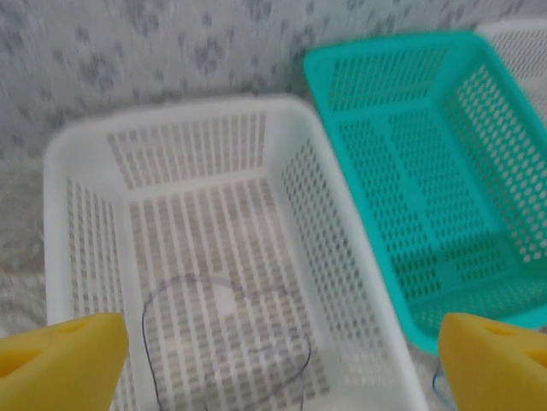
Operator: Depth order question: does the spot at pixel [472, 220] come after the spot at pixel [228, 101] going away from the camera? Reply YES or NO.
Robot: YES
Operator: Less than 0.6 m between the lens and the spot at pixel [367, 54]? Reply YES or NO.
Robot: YES
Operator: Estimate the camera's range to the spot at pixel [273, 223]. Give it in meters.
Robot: 0.407 m
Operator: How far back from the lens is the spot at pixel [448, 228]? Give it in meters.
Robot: 0.441 m
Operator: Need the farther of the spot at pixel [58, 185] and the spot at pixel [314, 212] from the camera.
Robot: the spot at pixel [314, 212]
